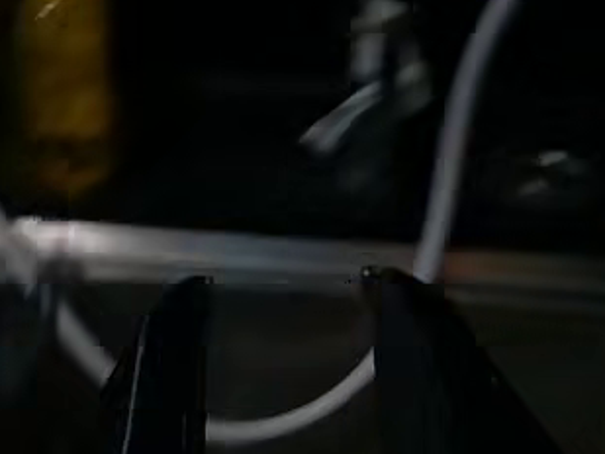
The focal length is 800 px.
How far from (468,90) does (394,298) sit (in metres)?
0.301

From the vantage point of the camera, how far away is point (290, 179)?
47.5 centimetres

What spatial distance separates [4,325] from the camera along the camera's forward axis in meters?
0.421

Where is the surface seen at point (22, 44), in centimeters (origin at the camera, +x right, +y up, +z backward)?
(-16.8, 11.0, -45.1)

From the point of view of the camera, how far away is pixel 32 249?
0.437 meters

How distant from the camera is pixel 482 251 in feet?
1.447

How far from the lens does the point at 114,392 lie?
8.0 centimetres

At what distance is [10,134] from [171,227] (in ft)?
0.417

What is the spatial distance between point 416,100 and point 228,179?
12.9cm

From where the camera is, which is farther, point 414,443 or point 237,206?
point 237,206

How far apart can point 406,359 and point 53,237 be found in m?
0.380

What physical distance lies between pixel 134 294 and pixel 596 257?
0.825 feet

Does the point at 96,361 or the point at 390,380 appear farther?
the point at 96,361

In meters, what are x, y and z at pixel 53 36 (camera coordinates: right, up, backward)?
(-0.146, 0.112, -0.443)

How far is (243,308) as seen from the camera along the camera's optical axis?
0.439 meters

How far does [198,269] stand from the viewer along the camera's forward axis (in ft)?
1.414

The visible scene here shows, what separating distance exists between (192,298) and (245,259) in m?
0.338

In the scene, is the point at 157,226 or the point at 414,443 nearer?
the point at 414,443

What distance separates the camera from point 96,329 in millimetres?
443

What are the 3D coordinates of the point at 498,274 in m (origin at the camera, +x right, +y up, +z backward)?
(0.103, -0.024, -0.435)

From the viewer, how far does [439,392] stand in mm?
83
